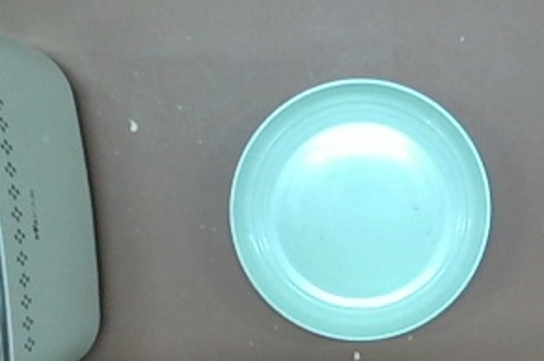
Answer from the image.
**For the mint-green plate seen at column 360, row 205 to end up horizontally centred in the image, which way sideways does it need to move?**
Left

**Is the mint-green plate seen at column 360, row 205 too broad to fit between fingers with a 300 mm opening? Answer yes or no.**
No

